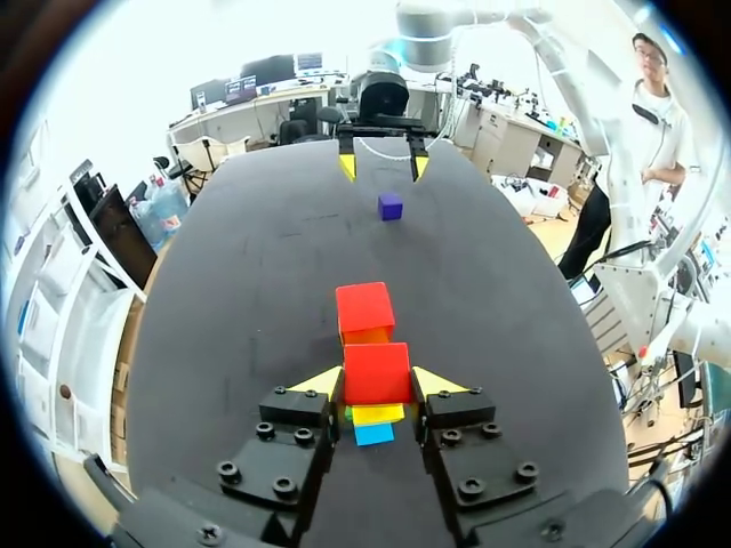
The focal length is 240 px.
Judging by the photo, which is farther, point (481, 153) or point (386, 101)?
point (481, 153)

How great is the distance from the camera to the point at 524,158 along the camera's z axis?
1.566 meters

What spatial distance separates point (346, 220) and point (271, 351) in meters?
0.224

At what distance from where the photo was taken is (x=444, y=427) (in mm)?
70

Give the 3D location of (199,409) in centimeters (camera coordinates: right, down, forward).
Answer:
(-19.0, 13.9, 17.8)

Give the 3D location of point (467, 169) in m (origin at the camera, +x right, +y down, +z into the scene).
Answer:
(0.223, -0.271, 0.517)

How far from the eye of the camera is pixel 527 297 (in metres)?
0.294

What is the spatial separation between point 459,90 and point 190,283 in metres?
2.536

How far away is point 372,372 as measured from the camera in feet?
0.349

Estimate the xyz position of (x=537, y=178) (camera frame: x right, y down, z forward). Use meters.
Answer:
(1.566, -0.987, 1.814)

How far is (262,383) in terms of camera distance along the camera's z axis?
0.210 metres

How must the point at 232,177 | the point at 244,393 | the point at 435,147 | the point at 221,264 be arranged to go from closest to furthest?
1. the point at 244,393
2. the point at 221,264
3. the point at 232,177
4. the point at 435,147

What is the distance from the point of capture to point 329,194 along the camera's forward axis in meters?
0.410

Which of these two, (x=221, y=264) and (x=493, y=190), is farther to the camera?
(x=493, y=190)

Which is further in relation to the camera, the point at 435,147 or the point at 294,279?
the point at 435,147

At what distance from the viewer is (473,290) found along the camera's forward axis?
0.971 feet

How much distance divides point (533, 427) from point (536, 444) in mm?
22

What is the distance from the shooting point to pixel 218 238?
0.336 meters

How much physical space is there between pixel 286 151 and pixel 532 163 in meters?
2.067

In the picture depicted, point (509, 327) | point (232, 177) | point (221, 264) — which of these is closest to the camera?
point (509, 327)

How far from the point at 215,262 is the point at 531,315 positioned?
0.459 meters

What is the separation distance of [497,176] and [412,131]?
1783 millimetres

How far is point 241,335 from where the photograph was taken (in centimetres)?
24.0
